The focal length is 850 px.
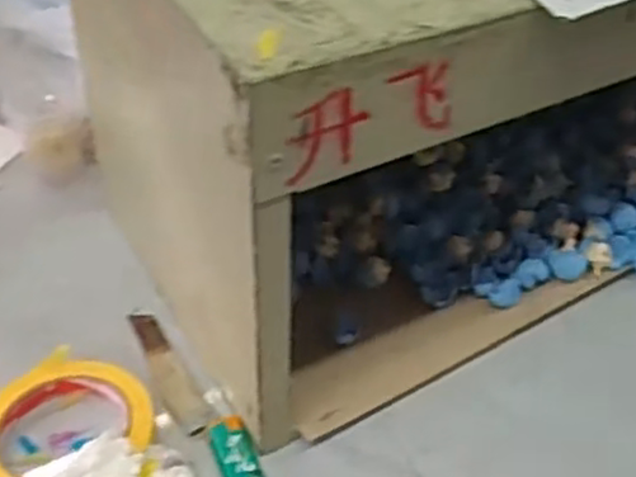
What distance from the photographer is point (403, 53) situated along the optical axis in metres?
0.409

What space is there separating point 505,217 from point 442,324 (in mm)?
118

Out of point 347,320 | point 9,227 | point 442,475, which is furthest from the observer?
point 9,227

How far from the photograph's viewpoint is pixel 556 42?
45.6 centimetres

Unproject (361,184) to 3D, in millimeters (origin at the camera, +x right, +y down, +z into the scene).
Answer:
(35, -44, 685)

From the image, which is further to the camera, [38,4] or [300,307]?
[38,4]

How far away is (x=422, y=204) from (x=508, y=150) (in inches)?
3.86

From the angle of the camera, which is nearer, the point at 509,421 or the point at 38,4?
the point at 509,421

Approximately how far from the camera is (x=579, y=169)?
2.340ft

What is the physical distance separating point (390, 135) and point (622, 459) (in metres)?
0.276

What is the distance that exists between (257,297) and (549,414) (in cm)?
23.5

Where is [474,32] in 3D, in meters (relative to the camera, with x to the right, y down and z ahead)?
(0.079, -0.105, 0.423)

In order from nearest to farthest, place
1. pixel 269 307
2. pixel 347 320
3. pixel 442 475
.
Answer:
1. pixel 269 307
2. pixel 442 475
3. pixel 347 320

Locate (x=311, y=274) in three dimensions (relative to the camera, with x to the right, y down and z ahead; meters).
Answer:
(-0.004, 0.027, 0.647)

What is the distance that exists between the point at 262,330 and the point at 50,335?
23.7 centimetres

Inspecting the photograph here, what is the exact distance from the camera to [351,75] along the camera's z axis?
0.399 metres

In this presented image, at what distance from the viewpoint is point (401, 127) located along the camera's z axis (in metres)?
0.435

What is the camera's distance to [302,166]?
0.419m

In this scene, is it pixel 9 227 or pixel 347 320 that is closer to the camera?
pixel 347 320

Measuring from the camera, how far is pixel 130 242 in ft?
2.284

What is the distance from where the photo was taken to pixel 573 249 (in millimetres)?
652

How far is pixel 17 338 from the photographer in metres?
0.647

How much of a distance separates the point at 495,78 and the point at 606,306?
0.891 feet
